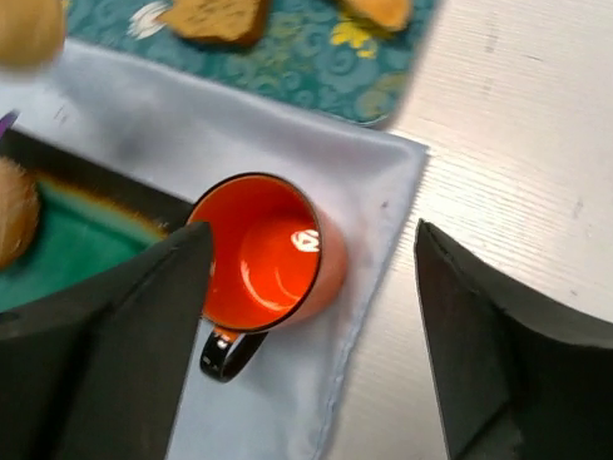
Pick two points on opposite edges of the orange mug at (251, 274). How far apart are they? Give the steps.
True span ~ 8.8 cm
Endpoints: (197, 203), (289, 324)
Apparent span = sqrt((289 - 197)**2 + (324 - 203)**2) = 152 px
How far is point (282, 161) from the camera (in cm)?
36.8
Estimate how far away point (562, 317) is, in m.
0.079
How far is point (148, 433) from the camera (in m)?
0.096
